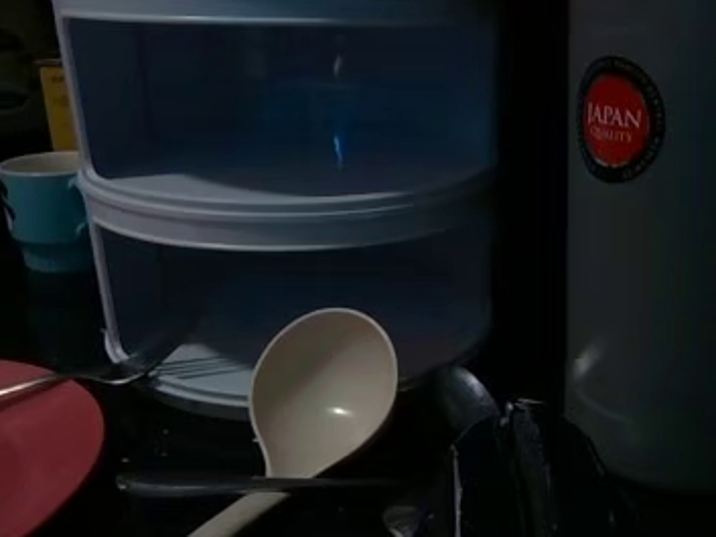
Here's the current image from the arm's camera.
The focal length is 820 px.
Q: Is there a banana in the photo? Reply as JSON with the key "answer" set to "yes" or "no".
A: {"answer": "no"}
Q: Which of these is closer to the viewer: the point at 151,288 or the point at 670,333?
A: The point at 670,333
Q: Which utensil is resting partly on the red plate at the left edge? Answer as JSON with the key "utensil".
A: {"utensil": "fork"}
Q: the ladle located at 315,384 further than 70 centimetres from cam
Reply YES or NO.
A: NO
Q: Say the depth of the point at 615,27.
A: 29.1 centimetres
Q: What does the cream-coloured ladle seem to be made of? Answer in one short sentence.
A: The ladle seems to be made of plastic.
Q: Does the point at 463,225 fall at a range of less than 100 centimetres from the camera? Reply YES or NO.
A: YES
